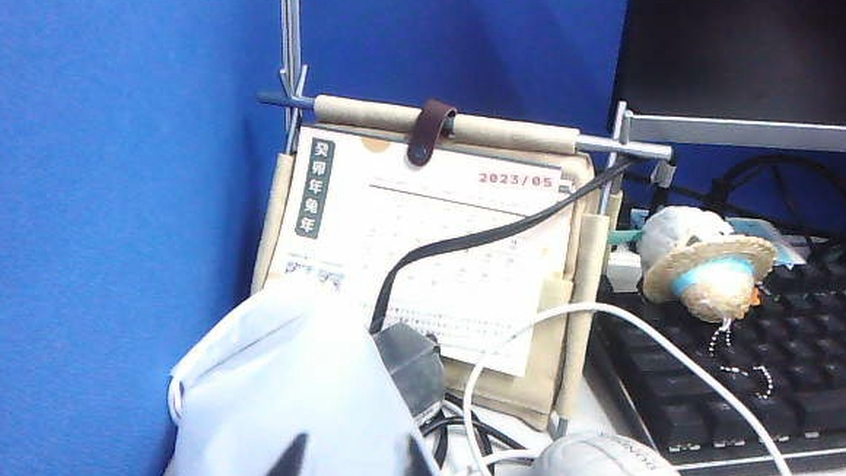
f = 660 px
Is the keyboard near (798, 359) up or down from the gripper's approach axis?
down
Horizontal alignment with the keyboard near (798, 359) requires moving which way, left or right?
right
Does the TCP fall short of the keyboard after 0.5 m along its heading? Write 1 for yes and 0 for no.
0
